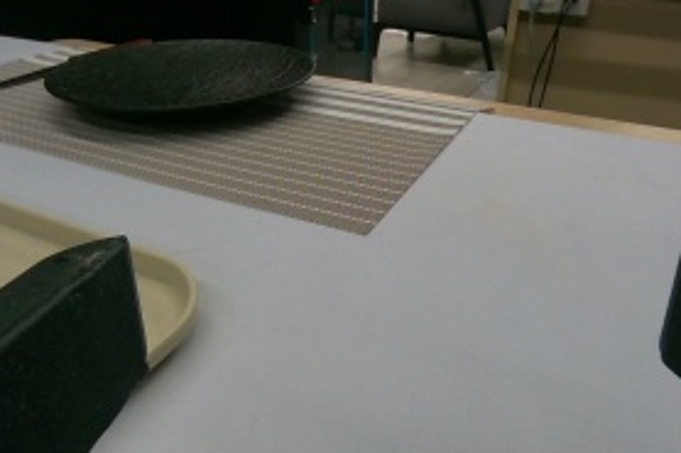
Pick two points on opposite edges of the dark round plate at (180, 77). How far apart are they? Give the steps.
True size: about 20.1 cm
Opposite edges: (47, 86), (311, 67)
Apparent size = sqrt((311 - 47)^2 + (86 - 67)^2) = 265 px
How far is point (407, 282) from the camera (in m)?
0.233
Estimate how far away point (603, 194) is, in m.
0.306
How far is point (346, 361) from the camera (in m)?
0.193
